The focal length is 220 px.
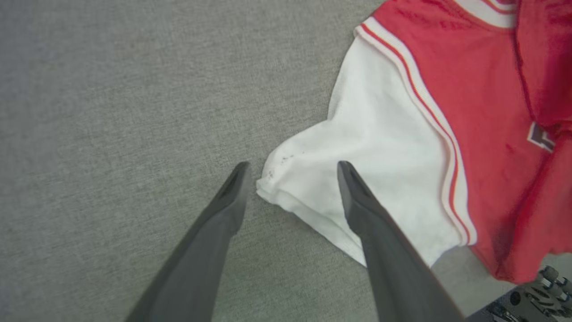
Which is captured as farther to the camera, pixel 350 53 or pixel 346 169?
pixel 350 53

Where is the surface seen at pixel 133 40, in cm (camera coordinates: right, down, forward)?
(-9.1, -6.8, 12.7)

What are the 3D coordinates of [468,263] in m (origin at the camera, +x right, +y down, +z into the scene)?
(0.130, 0.078, 0.149)

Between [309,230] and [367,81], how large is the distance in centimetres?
10.1

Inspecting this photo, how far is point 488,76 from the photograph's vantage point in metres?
0.15

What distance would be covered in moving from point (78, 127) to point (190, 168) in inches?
2.65

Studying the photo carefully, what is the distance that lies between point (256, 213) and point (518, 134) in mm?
191

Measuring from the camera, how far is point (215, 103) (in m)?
0.13

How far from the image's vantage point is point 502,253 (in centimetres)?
14.4

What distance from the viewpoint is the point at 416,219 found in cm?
13.7

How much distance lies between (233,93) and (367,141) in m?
0.09

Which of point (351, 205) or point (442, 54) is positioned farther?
point (442, 54)

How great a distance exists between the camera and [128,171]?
12.0 centimetres

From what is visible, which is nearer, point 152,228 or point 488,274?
point 152,228

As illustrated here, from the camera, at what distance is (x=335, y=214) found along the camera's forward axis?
5.08 inches

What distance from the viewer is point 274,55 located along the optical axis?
0.447ft

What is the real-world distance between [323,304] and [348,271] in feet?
0.09

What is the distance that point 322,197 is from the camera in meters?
0.13

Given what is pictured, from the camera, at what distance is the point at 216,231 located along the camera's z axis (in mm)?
71

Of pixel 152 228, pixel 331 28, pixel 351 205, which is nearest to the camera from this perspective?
pixel 351 205

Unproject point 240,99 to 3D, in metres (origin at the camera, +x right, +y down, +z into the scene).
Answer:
(-0.027, -0.033, 0.131)

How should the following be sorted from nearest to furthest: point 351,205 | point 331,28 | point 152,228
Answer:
point 351,205 < point 152,228 < point 331,28

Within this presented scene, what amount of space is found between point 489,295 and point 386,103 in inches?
6.45
